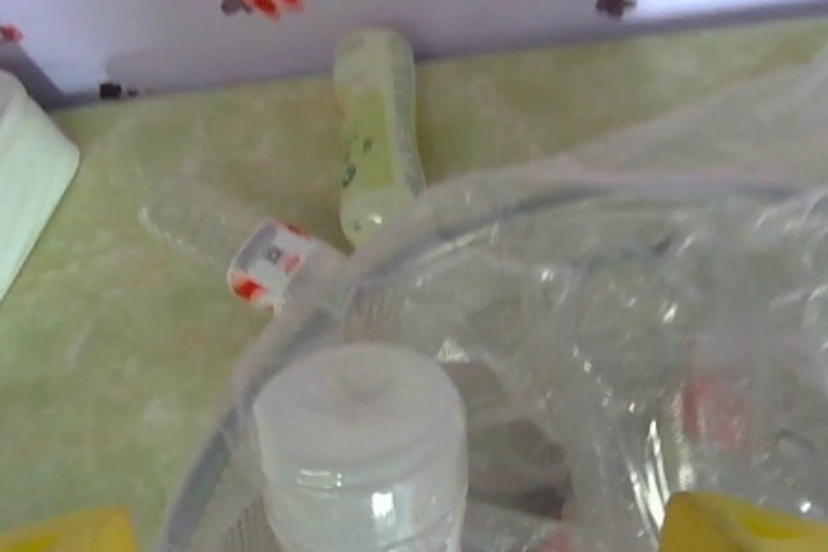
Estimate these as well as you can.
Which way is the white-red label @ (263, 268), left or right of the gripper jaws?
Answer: Left.
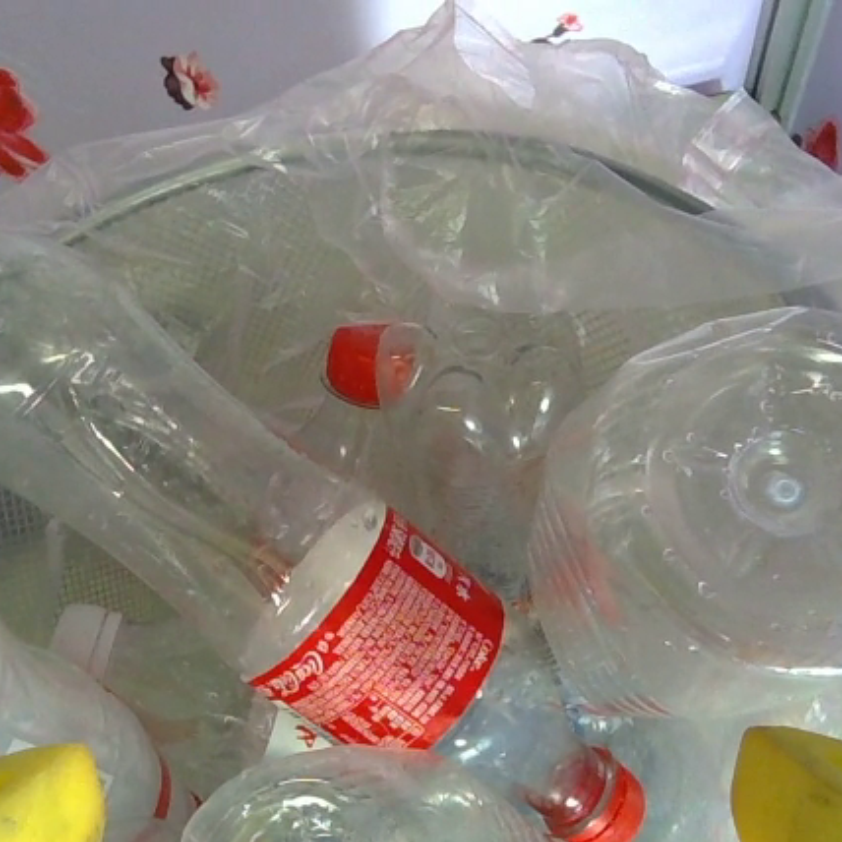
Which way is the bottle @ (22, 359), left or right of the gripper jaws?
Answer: Left.
